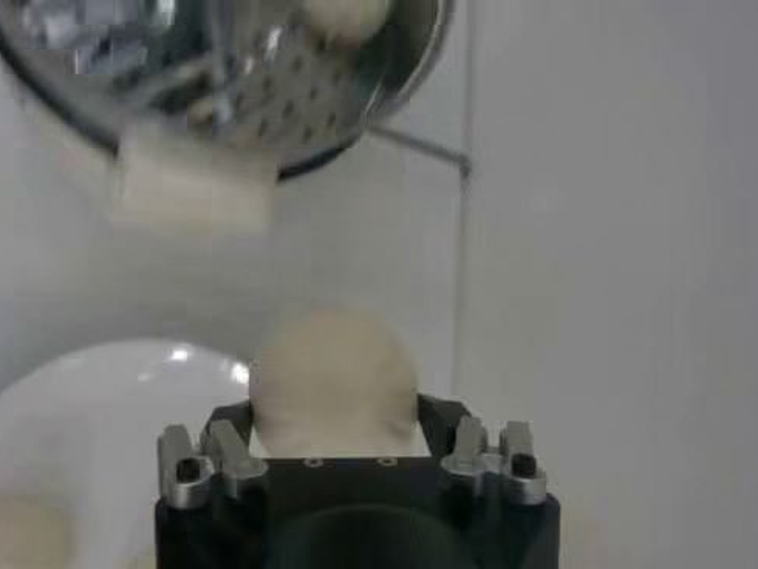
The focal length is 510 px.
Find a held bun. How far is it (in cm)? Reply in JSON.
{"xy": [330, 373], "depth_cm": 23.1}
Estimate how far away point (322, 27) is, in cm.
36.7
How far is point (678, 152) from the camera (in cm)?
71.2
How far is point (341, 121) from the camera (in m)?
0.361
